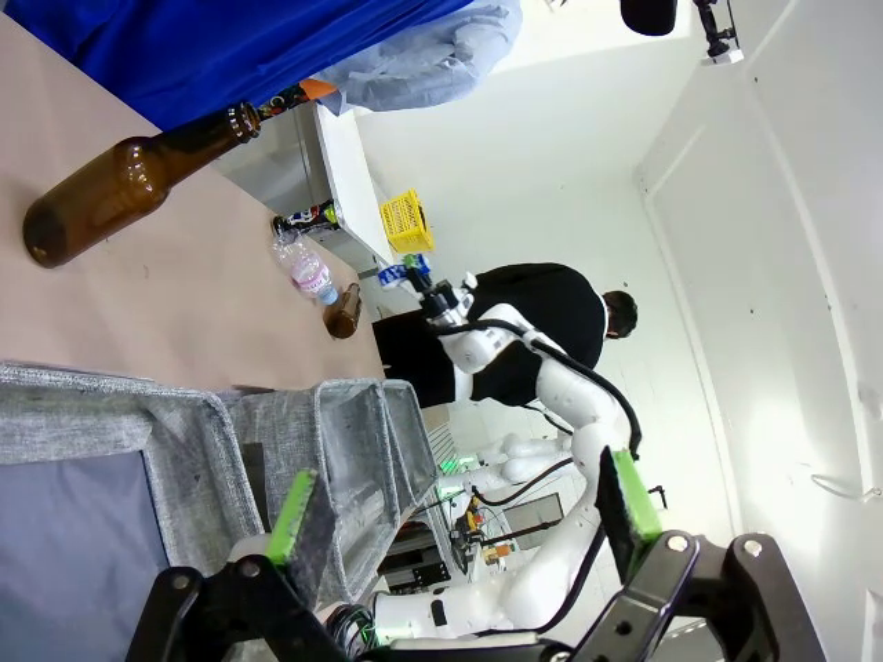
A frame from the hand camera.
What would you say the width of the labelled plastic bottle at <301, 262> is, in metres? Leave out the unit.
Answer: 0.06
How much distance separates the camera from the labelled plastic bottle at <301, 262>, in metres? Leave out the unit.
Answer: 0.77
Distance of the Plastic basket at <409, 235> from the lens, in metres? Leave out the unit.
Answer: 2.26
